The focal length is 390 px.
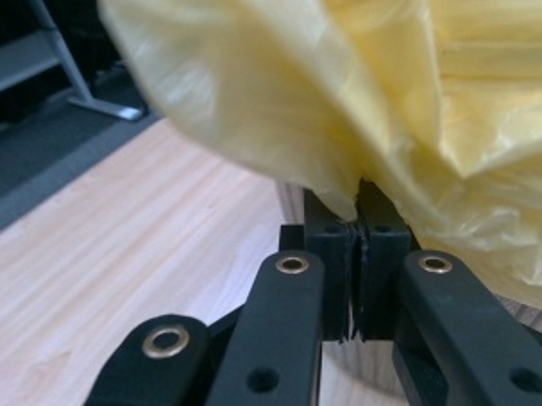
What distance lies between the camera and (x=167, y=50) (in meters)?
0.100

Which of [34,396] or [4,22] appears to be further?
[4,22]

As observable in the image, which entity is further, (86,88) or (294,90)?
(86,88)

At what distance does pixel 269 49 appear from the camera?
95 mm

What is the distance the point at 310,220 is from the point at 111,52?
2.502m

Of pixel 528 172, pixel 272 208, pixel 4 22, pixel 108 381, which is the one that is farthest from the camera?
pixel 4 22

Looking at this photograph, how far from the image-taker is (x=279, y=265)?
0.247 ft

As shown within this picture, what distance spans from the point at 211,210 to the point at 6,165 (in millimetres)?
1732

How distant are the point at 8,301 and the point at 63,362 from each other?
95mm

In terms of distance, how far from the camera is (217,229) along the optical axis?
38.3 centimetres

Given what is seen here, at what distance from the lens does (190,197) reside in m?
0.426

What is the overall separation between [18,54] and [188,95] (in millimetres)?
2155

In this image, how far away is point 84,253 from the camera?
1.270 ft

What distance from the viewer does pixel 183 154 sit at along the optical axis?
487 millimetres

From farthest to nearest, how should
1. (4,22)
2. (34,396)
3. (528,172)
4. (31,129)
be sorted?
1. (31,129)
2. (4,22)
3. (34,396)
4. (528,172)

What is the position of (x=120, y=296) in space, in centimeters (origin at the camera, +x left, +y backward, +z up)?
(12.6, -34.2, -7.9)

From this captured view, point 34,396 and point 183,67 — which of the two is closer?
point 183,67

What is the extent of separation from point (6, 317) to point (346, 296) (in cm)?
35.8

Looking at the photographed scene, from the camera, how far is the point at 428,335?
0.207ft

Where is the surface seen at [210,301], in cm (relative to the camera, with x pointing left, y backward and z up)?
(4.9, -32.3, -8.0)

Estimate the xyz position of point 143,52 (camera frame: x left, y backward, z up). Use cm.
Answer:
(3.1, -10.0, 3.8)

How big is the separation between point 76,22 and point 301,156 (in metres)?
2.148

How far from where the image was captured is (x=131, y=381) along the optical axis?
0.175ft
